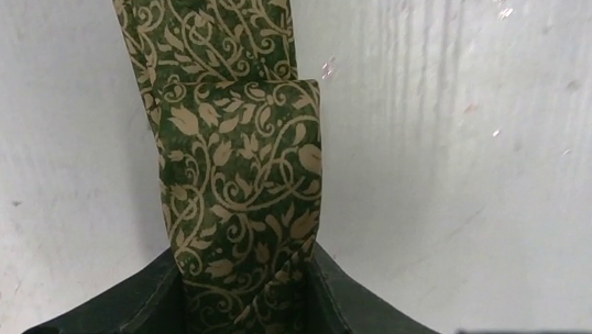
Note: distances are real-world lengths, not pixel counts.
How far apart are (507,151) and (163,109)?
98mm

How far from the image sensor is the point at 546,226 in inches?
6.04

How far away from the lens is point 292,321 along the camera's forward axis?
0.11 meters

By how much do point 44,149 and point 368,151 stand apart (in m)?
0.09

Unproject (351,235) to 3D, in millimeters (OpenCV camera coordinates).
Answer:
(17, 22, 151)

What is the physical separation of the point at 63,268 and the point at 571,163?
16.2 centimetres

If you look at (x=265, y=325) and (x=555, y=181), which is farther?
(x=555, y=181)

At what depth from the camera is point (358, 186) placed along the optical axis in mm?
144

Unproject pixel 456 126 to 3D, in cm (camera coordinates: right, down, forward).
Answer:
(4.5, -1.1, 13.8)

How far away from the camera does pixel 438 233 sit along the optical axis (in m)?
0.15

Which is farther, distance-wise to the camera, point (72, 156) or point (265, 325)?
point (72, 156)

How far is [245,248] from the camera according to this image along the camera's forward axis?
10.5cm

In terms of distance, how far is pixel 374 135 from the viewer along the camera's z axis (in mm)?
137

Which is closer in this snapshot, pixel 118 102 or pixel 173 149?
pixel 173 149

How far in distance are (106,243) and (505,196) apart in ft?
0.41

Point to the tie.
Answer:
[238,163]

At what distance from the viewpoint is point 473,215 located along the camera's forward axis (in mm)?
150

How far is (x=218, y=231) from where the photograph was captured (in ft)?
0.34
